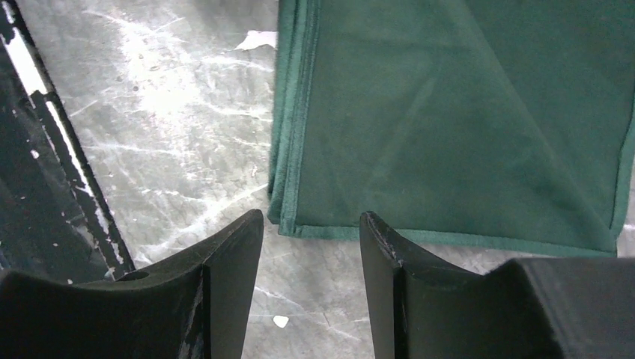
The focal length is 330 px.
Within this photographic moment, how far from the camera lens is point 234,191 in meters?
0.198

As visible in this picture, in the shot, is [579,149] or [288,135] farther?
[579,149]

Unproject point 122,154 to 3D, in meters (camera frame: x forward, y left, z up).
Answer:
(0.187, 0.117, 0.014)

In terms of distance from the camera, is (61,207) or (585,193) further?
(585,193)

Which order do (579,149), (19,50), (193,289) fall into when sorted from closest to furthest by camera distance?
(193,289), (19,50), (579,149)

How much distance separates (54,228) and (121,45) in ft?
0.370

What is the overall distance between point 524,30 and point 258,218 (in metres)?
0.197

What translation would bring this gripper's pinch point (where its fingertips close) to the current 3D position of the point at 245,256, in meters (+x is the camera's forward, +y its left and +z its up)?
(-0.033, 0.022, -0.009)

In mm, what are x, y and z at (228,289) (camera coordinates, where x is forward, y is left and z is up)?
(95, 28, -33)

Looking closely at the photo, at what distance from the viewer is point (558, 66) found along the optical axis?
0.677 feet

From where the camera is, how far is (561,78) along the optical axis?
8.19 inches

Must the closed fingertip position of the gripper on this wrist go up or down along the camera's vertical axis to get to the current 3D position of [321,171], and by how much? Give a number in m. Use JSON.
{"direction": "up", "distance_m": 0.023}

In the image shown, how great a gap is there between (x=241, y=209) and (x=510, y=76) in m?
0.187

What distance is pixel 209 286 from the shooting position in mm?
80

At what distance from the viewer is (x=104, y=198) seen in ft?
0.624

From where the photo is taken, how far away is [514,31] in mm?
199

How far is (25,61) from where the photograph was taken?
174 millimetres

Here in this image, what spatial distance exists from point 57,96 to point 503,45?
263mm

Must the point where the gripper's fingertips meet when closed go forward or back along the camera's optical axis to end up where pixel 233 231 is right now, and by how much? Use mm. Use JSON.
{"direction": "back", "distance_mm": 33}

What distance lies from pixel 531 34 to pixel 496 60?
0.095 ft

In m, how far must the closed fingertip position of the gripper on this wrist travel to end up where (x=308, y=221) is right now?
0.054

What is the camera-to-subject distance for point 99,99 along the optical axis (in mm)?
181

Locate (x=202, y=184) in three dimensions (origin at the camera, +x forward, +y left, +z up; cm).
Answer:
(19.5, 7.3, -0.4)

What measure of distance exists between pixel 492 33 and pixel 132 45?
21.1 centimetres

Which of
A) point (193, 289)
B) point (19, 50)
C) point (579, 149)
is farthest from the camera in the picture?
point (579, 149)

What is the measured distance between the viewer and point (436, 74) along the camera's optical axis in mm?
197

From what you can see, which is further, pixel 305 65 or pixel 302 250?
pixel 302 250
